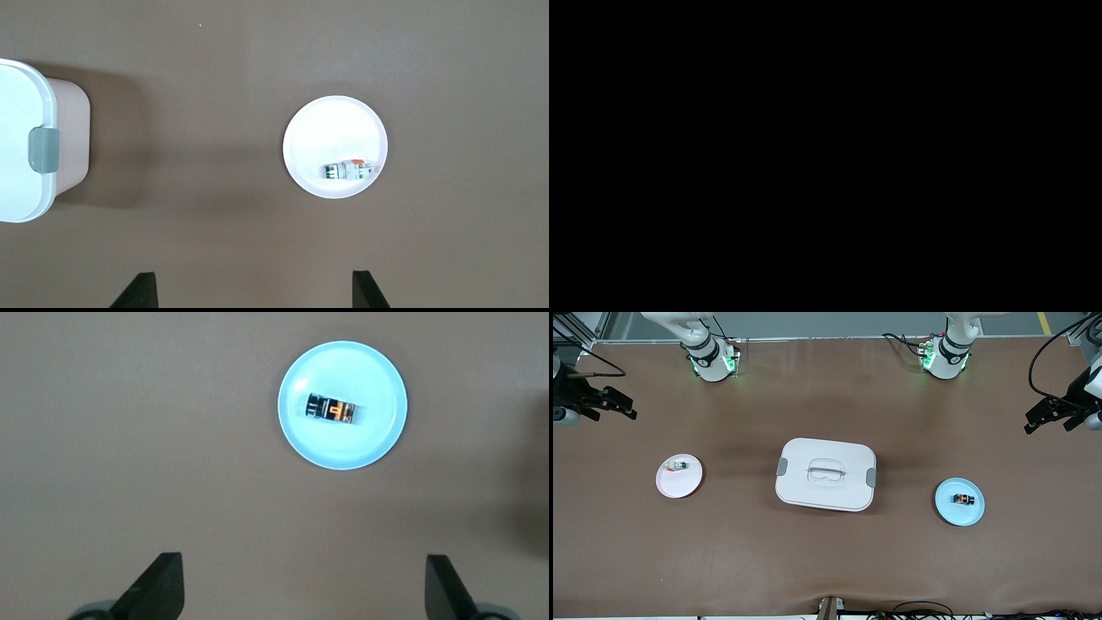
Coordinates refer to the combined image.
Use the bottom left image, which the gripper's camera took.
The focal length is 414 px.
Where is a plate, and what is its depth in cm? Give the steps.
Position in the image: (347, 450)
Opposite edges: (278, 405), (407, 405)
Apparent span = 407 - 278 = 129 px
Physical span ≈ 18.6 cm
Distance = focal length · physical span / apparent span = 414 · 18.6 / 129 = 59.7 cm
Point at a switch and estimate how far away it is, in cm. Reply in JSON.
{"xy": [332, 408], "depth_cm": 57.3}
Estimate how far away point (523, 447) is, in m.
0.609
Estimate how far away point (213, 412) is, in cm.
61.4
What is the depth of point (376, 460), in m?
0.614
